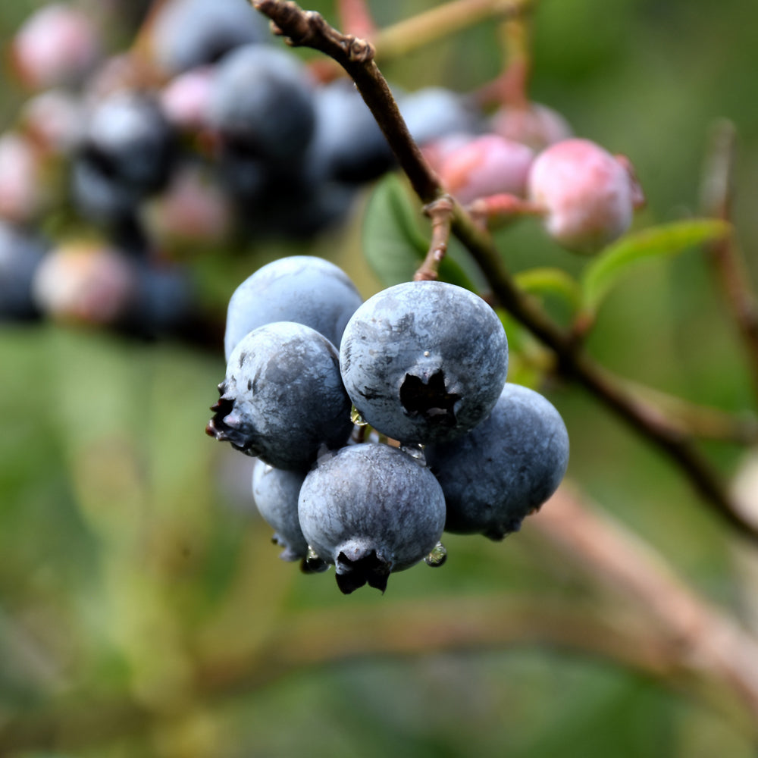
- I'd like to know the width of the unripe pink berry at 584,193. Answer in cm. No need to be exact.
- 1 cm
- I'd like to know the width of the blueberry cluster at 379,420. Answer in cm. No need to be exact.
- 3 cm
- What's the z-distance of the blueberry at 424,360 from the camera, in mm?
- 108 mm
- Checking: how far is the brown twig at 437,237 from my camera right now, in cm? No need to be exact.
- 12 cm
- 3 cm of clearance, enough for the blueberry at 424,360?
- yes
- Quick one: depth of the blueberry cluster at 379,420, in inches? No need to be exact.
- 4 in
